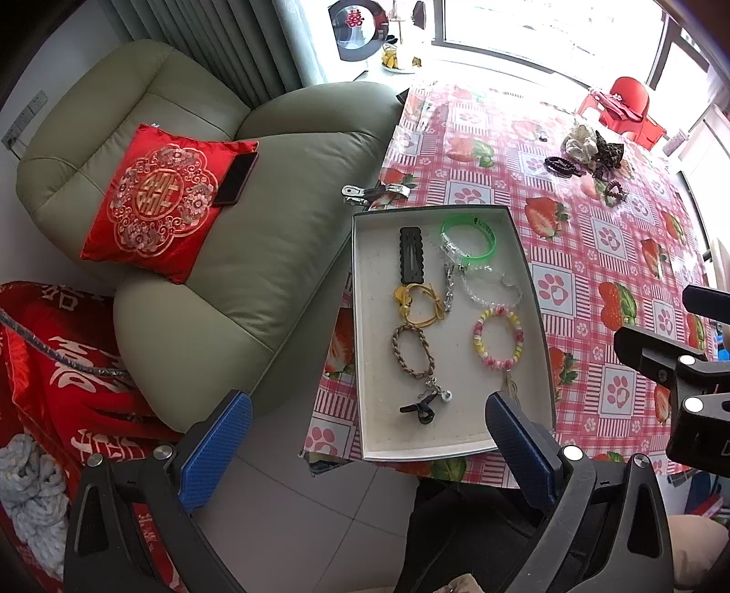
Farther one, pixel (456, 189) or pixel (398, 304)?
Options: pixel (398, 304) | pixel (456, 189)
-> pixel (456, 189)
Depth reading at pixel (478, 472)?
Options: 28 mm | 125 mm | 261 mm | 60 mm
-> 261 mm
Find the distance between pixel (219, 420) and the camera.
Options: 177 mm | 83 mm | 380 mm
-> 83 mm
Give me the range from the camera to pixel (461, 460).
Options: 271 mm | 120 mm | 180 mm | 80 mm
-> 271 mm
Say the depth of pixel (357, 185).
Options: 288 mm | 553 mm
-> 553 mm
How far off is pixel (508, 408) from whoever took this picture?
Options: 55 mm | 34 mm | 90 mm
-> 90 mm
What's the distance between pixel (461, 460) and pixel (219, 420)?
Options: 275 mm | 440 mm | 172 mm
-> 275 mm
